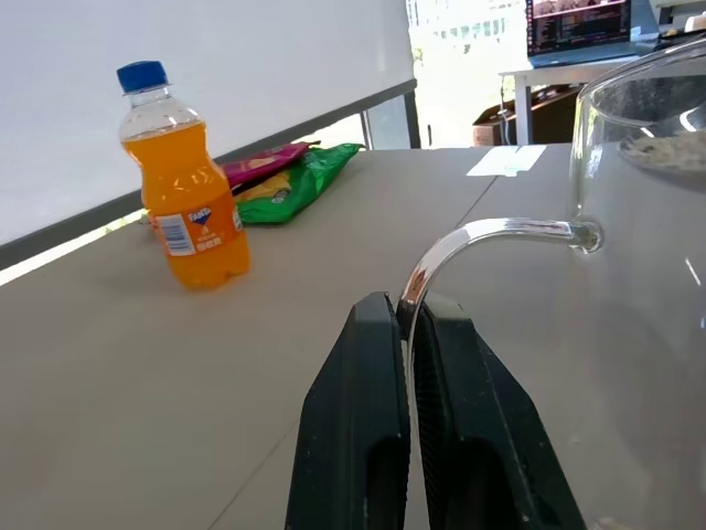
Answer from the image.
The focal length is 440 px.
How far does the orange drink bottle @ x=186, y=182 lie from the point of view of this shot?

About 11.9 inches from the camera.

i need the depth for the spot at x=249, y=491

Estimated at 6.7 inches.

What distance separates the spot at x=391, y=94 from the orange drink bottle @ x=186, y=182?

approx 45.8 inches

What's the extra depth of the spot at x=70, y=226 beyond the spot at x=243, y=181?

The spot at x=70, y=226 is farther by 4.9 inches.

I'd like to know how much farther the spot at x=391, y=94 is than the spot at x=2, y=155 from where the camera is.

Looks like 31.9 inches.

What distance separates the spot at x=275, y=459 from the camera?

It's 7.2 inches away.

